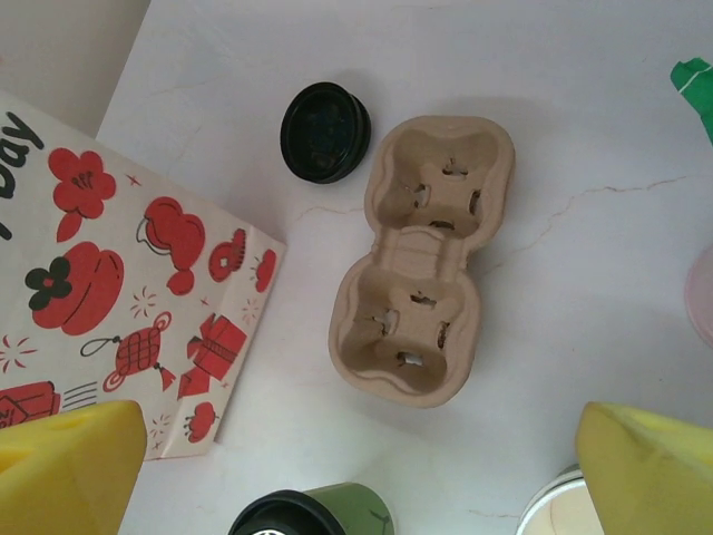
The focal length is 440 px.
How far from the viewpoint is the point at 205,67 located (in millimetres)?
555

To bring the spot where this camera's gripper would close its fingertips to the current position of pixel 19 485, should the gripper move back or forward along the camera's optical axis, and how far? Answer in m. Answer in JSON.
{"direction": "back", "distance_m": 0.032}

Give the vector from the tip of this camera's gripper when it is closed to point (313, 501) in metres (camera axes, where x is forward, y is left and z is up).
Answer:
(0.161, 0.025, -0.103)

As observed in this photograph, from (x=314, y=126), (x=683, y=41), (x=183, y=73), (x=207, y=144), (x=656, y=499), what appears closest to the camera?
(x=656, y=499)

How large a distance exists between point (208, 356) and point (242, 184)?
198mm

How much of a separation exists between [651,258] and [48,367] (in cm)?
39.2

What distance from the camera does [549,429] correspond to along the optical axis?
30.1 centimetres

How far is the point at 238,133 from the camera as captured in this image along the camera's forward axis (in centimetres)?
50.1

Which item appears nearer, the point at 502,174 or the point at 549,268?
the point at 502,174

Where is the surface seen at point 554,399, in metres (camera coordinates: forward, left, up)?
(0.305, -0.140, -0.092)

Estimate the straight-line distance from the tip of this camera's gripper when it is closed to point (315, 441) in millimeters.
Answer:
305

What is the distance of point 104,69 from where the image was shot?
66.7 cm

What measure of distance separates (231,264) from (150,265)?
3.11 inches

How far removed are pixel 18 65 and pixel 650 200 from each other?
742mm

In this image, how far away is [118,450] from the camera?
0.282 ft

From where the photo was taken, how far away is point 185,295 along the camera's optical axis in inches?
13.11

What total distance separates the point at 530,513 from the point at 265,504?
151 millimetres

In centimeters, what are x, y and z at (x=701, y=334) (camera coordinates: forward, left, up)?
(27.4, -21.9, -4.2)

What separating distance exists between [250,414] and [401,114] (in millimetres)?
316

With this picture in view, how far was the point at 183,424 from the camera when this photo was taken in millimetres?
368

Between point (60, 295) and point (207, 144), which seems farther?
point (207, 144)

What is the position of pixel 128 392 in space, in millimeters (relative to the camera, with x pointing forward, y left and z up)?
(311, 161, -90)

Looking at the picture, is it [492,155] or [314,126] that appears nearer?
[492,155]

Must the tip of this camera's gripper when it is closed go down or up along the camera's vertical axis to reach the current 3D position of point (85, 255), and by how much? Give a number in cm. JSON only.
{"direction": "up", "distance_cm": 4.1}

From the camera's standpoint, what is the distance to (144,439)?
95 millimetres

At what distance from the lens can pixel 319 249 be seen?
418mm

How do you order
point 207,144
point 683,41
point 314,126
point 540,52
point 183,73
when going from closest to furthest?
point 683,41, point 540,52, point 314,126, point 207,144, point 183,73
